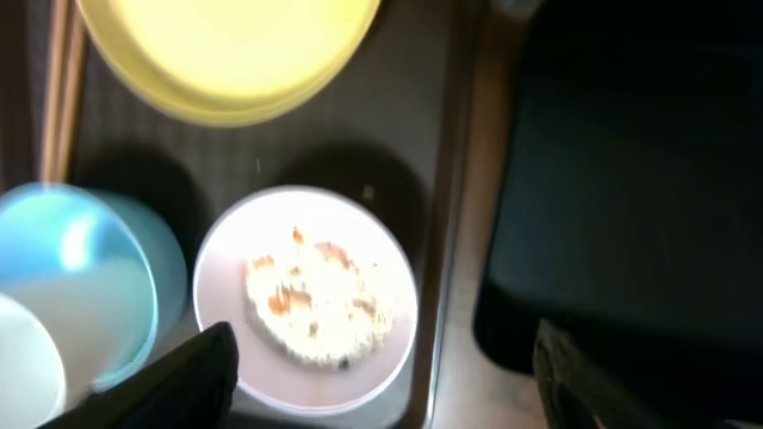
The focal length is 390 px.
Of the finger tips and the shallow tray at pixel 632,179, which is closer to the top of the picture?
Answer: The shallow tray at pixel 632,179 is closer to the top edge than the finger tips.
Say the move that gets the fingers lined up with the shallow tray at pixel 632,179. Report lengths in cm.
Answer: 13.7 centimetres to the right and 0.1 centimetres up, then it's aligned.
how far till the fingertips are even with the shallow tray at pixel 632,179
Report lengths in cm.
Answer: Approx. 12.6 centimetres.
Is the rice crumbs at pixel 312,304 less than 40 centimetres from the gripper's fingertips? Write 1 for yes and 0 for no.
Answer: 1
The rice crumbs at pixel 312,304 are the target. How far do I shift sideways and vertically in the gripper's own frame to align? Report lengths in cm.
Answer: The sideways and vertical offset from the gripper's axis to the rice crumbs at pixel 312,304 is 4.0 centimetres to the left and 7.5 centimetres down.
